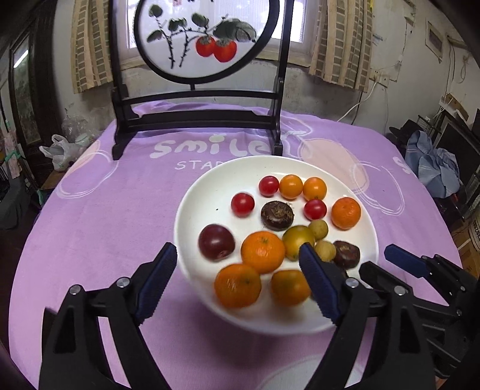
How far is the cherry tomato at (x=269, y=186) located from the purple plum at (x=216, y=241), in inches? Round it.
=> Somewhere around 5 in.
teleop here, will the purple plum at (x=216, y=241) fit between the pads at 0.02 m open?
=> nope
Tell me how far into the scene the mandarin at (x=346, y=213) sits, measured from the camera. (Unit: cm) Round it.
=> Roughly 21 cm from the viewpoint.
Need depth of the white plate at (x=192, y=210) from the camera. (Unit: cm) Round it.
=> 22 cm.
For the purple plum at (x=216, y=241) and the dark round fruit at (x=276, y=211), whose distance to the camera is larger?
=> The dark round fruit, I'd say.
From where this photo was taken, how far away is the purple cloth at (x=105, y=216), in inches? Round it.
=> The purple cloth at (x=105, y=216) sits about 9 in away.
